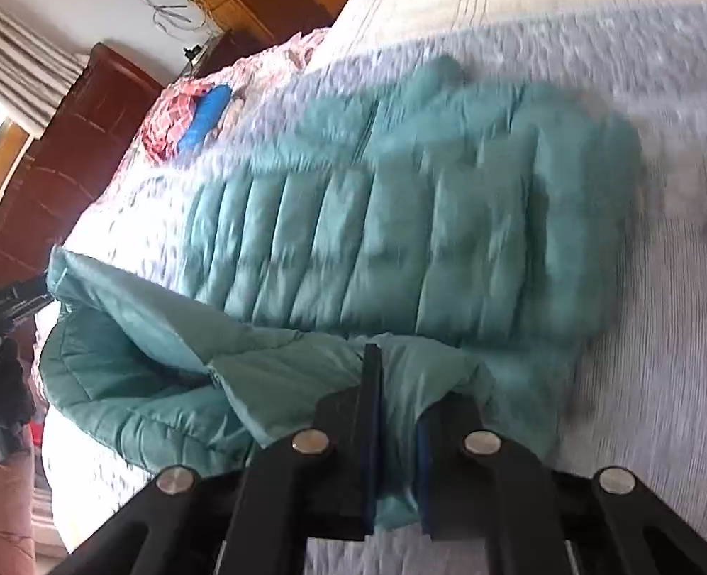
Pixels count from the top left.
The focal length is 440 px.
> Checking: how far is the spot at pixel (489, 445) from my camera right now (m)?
About 0.079 meters
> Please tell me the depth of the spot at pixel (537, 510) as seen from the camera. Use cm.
About 6.1 centimeters
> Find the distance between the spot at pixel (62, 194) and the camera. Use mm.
About 1955 millimeters
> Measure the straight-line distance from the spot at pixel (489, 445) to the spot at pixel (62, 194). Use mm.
About 2541 millimeters
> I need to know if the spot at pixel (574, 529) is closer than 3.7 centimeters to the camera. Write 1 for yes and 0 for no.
0
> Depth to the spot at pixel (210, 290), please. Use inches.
About 17.4 inches
